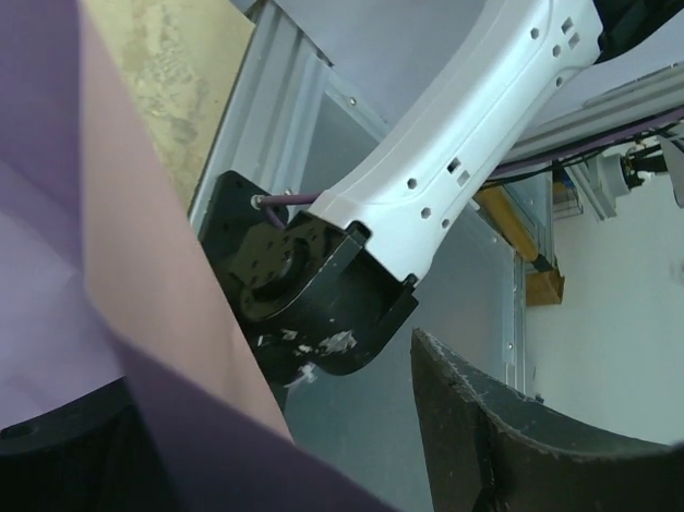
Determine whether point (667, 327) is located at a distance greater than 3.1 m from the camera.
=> no
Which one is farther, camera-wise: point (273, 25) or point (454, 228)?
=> point (454, 228)
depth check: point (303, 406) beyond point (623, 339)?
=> no
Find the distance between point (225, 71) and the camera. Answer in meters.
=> 0.406 m
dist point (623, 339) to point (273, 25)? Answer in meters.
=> 2.294 m
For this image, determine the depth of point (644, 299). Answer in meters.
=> 2.232 m
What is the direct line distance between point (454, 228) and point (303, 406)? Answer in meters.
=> 0.360 m
